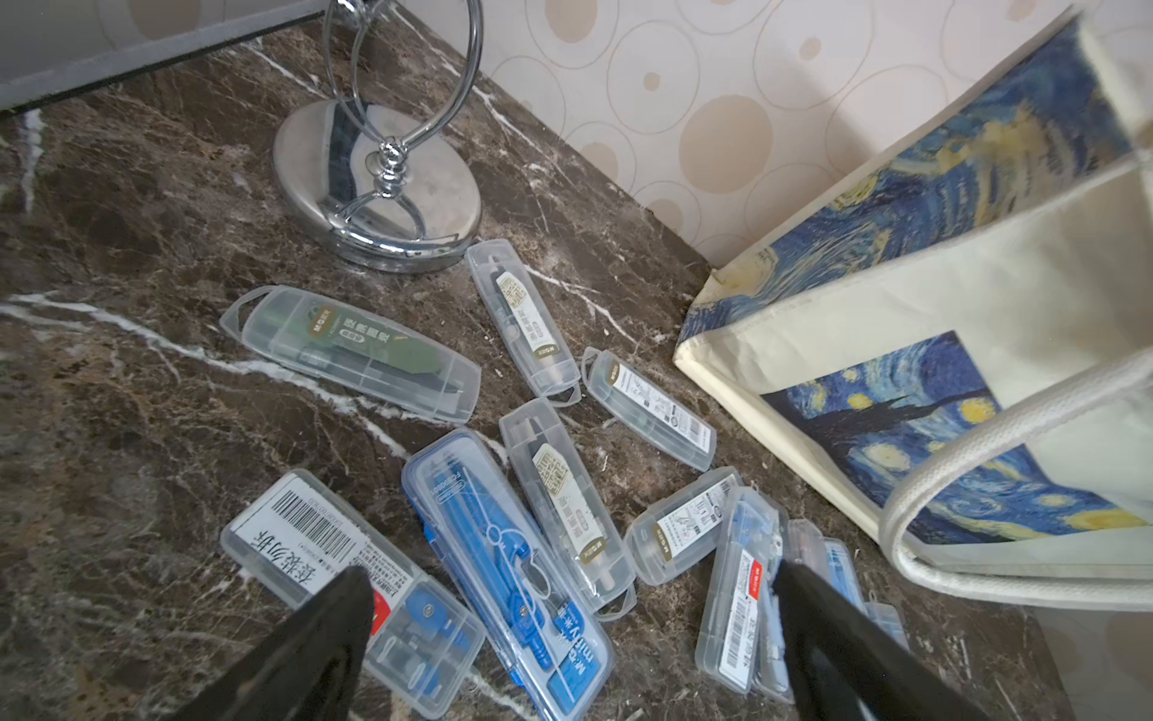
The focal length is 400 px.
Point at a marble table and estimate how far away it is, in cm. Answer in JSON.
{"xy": [125, 405], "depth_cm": 18.6}
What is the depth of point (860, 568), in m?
0.411
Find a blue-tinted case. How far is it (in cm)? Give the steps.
Position in the image: (492, 544)
Edge pixels: (472, 603), (554, 552)
Span in pixels = sqrt((554 - 472)**2 + (603 - 552)**2) = 97 px
Actual span ~ 5.2 cm
Distance from the camera = focal length * actual span / span in pixels = 400 * 5.2 / 97 = 21.4 cm
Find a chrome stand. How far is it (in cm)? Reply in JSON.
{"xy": [380, 207], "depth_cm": 28.5}
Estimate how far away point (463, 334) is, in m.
0.294
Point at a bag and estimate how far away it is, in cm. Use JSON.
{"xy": [935, 311], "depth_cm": 25.4}
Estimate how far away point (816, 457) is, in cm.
39.5
